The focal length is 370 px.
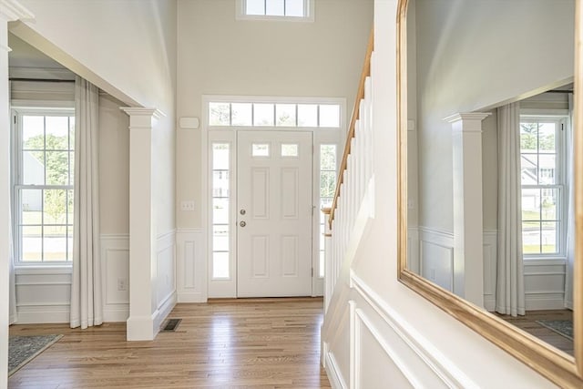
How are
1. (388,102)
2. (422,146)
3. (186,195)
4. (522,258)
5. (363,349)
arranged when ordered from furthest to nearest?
(186,195), (363,349), (388,102), (422,146), (522,258)

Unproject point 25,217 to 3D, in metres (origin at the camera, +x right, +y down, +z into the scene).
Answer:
(-2.69, 0.23, 3.73)

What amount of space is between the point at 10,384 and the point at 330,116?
12.6ft

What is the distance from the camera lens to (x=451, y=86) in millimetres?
913

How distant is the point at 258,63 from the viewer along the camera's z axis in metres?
4.39

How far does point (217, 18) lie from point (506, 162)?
4.34 m

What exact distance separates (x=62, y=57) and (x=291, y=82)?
2.79 metres

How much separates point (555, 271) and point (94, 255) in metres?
3.77

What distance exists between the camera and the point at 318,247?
450 centimetres

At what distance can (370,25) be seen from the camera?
4453mm

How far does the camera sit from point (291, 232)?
176 inches

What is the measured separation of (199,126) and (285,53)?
1345mm

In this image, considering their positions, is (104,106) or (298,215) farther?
(298,215)

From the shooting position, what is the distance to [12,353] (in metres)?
2.95

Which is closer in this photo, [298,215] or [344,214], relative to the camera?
[344,214]

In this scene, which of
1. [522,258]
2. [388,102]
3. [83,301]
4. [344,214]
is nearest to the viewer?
[522,258]

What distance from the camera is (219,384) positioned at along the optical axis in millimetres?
2492

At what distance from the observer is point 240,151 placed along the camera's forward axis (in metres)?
4.41

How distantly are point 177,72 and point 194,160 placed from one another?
1.04 m

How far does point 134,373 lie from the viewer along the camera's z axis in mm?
2635

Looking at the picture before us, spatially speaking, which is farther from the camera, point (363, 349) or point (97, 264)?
point (97, 264)

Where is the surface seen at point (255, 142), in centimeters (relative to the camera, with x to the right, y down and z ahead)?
(-43, -62, 442)

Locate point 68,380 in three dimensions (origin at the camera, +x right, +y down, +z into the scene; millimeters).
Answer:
(-1547, 1291, 2562)
